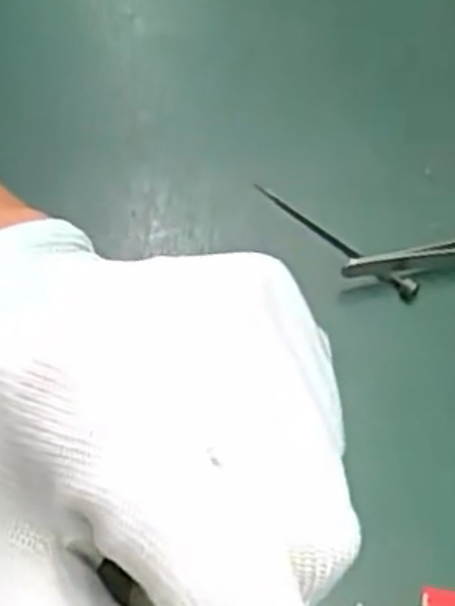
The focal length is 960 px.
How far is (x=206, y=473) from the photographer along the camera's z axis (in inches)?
6.23

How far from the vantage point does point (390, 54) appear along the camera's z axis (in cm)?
44.2

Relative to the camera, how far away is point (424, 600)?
0.854ft

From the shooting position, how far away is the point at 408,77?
0.445m

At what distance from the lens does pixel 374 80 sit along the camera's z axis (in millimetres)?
455

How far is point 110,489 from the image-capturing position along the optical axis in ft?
0.503

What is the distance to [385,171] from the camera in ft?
1.554

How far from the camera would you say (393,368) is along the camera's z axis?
296 millimetres
